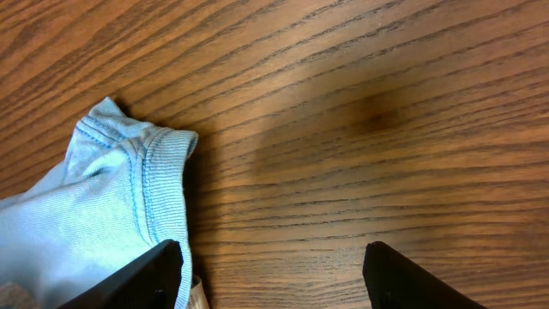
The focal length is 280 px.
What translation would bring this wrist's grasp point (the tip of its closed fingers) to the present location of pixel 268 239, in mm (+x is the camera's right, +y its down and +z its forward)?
(-2, 16, 70)

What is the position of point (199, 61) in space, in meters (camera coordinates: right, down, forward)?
(-0.038, -0.049, 0.147)

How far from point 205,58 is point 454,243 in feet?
0.525

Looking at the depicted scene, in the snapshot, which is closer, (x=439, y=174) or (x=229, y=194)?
(x=439, y=174)

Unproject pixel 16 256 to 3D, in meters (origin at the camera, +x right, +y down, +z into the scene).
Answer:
(-0.168, 0.068, 0.181)

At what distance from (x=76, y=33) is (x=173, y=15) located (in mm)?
64

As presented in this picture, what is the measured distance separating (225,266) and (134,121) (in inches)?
4.10

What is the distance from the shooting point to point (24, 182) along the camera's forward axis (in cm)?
19.9

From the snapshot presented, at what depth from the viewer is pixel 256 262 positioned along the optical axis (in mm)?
171

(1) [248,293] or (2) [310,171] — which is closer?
(2) [310,171]

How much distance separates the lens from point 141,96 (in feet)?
0.525

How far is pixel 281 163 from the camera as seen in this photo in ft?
0.496

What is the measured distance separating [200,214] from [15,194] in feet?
0.489

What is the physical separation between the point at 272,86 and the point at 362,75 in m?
0.044

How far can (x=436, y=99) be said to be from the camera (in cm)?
12.7

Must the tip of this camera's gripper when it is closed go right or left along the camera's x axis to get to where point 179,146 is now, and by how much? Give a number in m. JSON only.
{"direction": "left", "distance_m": 0.046}

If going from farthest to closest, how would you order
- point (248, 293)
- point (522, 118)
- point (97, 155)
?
1. point (248, 293)
2. point (97, 155)
3. point (522, 118)

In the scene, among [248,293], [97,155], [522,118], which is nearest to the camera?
[522,118]

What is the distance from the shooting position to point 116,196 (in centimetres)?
14.4

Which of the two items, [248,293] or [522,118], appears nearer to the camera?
[522,118]

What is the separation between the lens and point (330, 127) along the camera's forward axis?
0.461 feet

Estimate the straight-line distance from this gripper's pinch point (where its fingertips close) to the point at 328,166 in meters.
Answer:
0.065

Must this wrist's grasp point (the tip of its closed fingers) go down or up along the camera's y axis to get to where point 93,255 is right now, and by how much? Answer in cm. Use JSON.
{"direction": "down", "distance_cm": 2.7}

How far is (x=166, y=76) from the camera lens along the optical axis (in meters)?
0.153

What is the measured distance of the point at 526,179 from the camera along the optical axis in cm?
12.6

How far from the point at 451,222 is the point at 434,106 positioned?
5.9 cm

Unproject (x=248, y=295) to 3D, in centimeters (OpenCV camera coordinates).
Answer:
(-1.5, 9.2, 17.9)
